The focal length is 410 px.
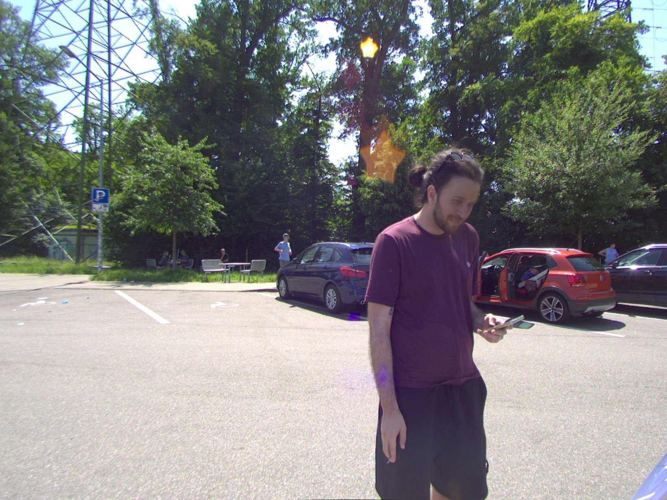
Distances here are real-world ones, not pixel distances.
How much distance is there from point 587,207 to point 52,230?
142 feet

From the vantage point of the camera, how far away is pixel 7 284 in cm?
1537

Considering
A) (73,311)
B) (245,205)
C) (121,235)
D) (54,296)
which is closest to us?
(73,311)

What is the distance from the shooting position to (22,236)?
45.8m

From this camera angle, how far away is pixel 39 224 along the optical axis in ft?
141

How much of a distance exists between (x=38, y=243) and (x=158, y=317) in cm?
4722

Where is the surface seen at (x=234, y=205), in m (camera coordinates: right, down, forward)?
(-6.63, -2.89, 28.00)

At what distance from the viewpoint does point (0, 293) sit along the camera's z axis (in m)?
12.8

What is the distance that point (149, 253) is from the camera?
31120mm

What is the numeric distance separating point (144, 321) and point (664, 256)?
36.4 feet

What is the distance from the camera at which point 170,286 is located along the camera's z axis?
1484cm

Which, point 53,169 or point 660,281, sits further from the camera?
point 53,169

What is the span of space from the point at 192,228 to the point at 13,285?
636 cm

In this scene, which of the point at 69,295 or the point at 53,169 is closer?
the point at 69,295

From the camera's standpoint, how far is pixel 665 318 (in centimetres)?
841

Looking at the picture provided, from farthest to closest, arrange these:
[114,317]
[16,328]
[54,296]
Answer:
1. [54,296]
2. [114,317]
3. [16,328]

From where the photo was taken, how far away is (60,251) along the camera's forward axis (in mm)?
38991

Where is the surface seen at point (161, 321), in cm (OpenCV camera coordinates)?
(-333, 133, 819)

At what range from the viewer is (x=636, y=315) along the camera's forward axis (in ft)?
28.9

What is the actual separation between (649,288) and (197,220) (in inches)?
657

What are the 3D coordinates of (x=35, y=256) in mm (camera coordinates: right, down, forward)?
(-29202, 554, 41942)

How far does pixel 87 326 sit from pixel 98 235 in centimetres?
3181
